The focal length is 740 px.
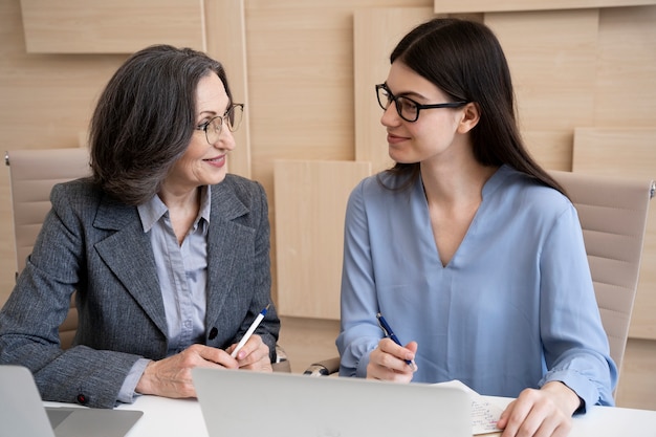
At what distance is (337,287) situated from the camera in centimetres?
317

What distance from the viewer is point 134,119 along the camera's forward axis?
172 centimetres

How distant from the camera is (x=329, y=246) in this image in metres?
3.17

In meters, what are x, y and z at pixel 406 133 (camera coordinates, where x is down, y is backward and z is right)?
(-0.20, -1.74, 0.18)

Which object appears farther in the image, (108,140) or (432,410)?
(108,140)

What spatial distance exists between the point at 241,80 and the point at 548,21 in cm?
127

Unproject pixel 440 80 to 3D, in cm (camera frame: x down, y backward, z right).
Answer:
(-31, -167, 25)

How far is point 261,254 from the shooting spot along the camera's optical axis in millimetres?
1991

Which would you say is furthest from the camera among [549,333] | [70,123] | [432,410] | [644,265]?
[70,123]

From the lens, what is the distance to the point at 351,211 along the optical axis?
192cm

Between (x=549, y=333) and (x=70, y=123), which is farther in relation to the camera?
(x=70, y=123)

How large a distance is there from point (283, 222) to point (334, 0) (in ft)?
3.15

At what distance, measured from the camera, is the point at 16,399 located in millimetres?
1108

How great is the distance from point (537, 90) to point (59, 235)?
6.03ft

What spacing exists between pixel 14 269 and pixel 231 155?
1276 mm

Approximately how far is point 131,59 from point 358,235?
704 millimetres

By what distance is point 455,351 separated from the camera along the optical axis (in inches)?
69.8

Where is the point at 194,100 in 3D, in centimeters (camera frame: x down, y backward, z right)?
(-28, -175, -32)

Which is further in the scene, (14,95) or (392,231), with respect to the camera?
(14,95)

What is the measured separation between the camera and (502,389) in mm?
1776

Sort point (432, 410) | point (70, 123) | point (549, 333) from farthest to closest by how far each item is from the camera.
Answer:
point (70, 123), point (549, 333), point (432, 410)

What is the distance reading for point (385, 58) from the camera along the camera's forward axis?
2939 millimetres

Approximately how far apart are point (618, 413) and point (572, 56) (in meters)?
1.67
